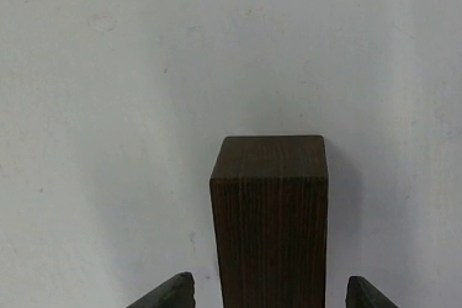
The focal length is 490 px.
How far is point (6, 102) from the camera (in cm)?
14.0
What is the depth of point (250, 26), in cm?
12.7
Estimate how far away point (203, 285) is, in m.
0.174
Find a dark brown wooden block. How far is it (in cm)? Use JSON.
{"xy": [269, 181], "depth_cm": 11.1}
